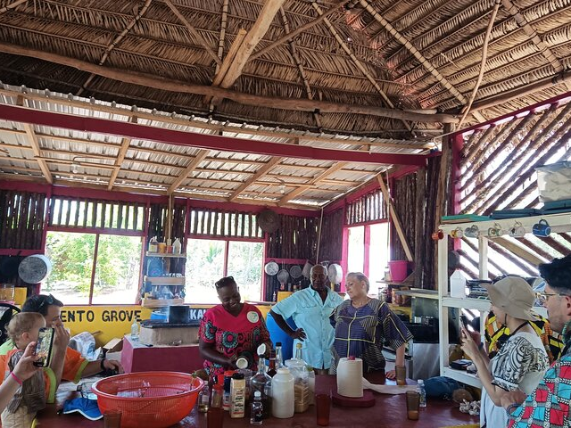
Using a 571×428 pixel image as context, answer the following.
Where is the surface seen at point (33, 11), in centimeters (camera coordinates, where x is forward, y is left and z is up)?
(479, 281, 226)

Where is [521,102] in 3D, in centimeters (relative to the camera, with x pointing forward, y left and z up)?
(549, -304, 144)

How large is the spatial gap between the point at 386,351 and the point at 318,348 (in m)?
1.58

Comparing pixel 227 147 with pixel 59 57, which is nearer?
pixel 59 57

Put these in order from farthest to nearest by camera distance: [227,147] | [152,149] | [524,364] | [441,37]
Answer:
1. [152,149]
2. [227,147]
3. [441,37]
4. [524,364]

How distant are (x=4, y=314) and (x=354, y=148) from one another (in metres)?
5.89

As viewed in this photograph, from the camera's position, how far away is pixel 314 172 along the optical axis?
9.45m

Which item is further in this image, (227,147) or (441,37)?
(227,147)

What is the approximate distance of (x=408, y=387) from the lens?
3.10m

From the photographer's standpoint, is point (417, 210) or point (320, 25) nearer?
point (320, 25)

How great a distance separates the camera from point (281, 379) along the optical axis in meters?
2.43

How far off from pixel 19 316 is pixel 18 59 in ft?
12.7

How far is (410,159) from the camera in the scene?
7.14 m

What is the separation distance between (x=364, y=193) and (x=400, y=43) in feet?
15.8

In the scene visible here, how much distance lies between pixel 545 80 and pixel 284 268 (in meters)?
8.30

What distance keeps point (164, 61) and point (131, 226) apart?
6.10m

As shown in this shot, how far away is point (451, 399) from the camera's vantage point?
294cm

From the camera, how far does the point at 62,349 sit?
9.42 ft

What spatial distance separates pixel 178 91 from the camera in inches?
217

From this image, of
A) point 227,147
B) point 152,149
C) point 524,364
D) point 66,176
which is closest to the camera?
point 524,364

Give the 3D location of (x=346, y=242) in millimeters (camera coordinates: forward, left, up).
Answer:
(11099, -1588, -753)

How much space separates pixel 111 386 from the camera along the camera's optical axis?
8.15 feet

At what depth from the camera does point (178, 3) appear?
16.9ft
